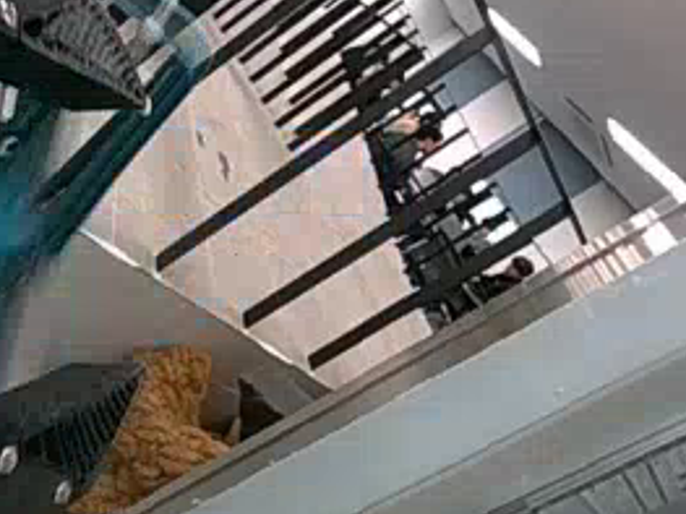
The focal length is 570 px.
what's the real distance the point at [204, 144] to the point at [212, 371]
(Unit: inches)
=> 29.9
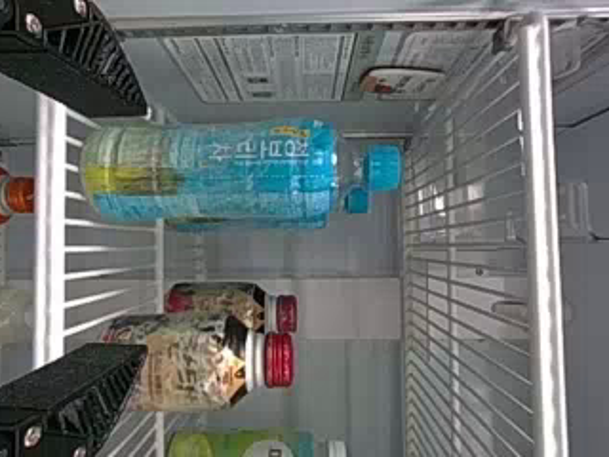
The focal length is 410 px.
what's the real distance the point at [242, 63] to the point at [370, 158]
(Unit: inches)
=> 5.7
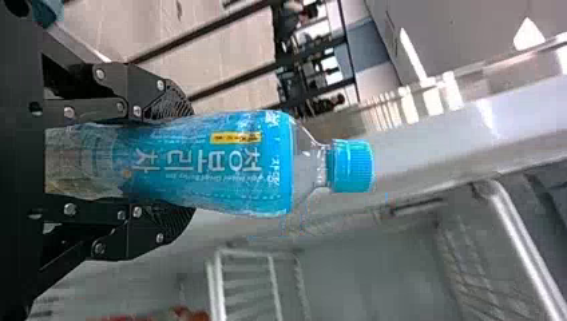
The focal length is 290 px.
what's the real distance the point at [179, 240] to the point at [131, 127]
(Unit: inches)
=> 7.9
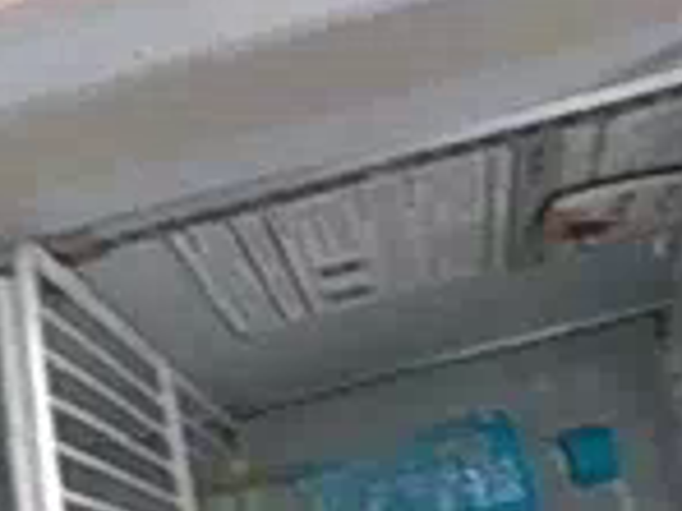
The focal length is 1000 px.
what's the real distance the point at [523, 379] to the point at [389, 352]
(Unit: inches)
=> 3.9
